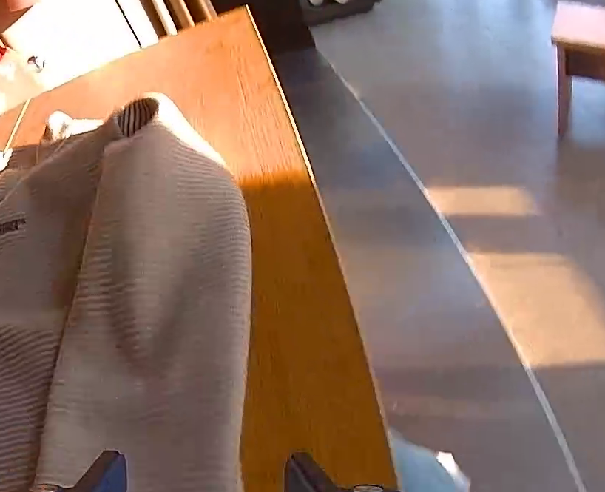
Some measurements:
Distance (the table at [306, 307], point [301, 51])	148 cm
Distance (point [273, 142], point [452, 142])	92 cm
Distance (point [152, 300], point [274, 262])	6 cm
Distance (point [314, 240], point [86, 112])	31 cm
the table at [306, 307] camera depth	25 cm
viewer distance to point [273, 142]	35 cm
